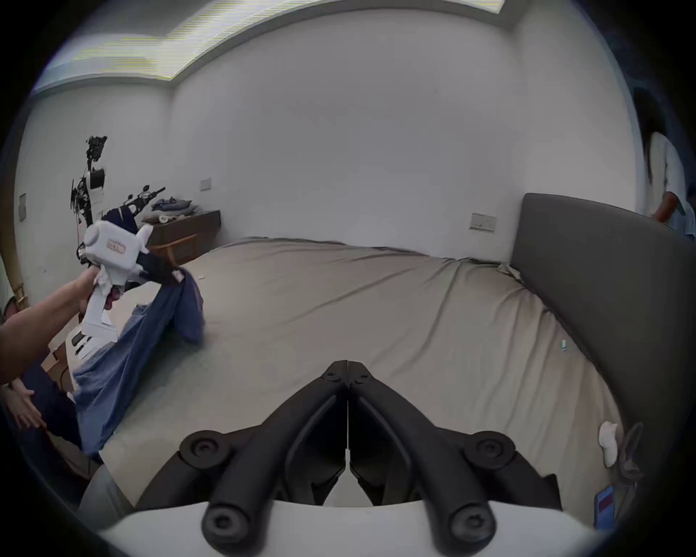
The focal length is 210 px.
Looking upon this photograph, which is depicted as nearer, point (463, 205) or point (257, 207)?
point (463, 205)

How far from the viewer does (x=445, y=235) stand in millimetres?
1164

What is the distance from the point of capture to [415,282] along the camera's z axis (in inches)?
33.28

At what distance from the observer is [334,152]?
1.128 metres

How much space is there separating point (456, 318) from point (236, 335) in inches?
26.04

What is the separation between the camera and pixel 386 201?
1.177m

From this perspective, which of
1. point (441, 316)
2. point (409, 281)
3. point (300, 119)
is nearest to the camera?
point (441, 316)

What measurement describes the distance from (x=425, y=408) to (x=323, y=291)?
1.718ft

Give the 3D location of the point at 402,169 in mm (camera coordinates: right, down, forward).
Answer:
(322, -642, 1074)

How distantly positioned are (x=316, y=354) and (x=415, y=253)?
972 mm

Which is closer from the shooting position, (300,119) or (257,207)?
(300,119)

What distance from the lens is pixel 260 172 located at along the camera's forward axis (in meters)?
1.292

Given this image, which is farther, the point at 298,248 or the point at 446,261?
the point at 298,248

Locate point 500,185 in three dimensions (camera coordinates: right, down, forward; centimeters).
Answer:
(91.6, -55.9, 93.2)

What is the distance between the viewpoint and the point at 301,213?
1.351 metres

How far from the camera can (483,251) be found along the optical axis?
112.4 centimetres

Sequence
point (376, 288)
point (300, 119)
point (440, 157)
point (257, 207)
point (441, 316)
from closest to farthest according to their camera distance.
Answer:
point (441, 316), point (376, 288), point (440, 157), point (300, 119), point (257, 207)

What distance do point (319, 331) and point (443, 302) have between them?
1.479 feet

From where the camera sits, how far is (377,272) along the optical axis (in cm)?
92.7

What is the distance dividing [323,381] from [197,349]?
1.748 ft

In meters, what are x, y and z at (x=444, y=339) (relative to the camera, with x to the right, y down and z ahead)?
(0.264, 0.165, 0.511)

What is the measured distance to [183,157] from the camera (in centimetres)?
139.0

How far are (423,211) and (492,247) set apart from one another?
508mm
